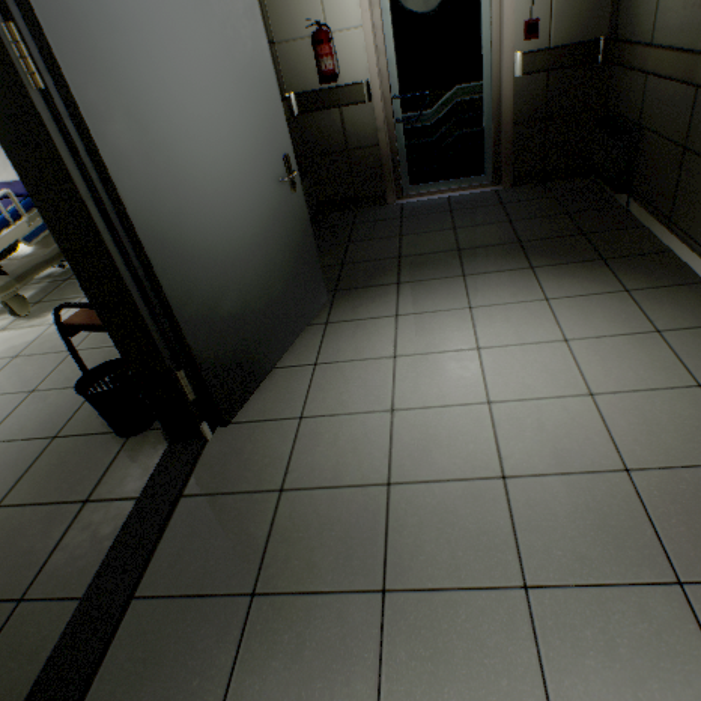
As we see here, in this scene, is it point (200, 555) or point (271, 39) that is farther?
point (271, 39)

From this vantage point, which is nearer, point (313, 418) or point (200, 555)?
point (200, 555)

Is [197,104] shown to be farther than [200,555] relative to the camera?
Yes

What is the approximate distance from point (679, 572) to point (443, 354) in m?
1.61

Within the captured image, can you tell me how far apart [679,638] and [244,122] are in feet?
9.55

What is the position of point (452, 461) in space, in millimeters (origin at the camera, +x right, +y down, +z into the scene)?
(467, 510, 2147)

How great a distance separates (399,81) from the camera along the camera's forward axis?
16.2ft

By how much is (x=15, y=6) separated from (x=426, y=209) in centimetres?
389

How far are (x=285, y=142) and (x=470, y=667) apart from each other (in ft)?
9.42

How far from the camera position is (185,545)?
80.5 inches

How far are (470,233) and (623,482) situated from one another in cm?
290

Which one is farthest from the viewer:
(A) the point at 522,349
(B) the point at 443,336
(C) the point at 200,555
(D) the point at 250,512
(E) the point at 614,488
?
(B) the point at 443,336

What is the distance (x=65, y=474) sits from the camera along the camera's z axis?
2.59 m

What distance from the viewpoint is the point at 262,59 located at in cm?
280

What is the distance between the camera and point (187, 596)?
1.84 meters

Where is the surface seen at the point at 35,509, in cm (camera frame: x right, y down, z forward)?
(-155, 79, 241)

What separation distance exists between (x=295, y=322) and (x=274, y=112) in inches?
49.1

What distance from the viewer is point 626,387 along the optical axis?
233 centimetres

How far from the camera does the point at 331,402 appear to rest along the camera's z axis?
8.78 ft

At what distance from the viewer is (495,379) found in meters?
2.57

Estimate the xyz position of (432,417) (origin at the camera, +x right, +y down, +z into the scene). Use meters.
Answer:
(0.42, 0.35, 2.42)

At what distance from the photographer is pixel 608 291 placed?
10.2 feet

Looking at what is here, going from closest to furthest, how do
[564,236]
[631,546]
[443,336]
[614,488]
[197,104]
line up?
[631,546] < [614,488] < [197,104] < [443,336] < [564,236]
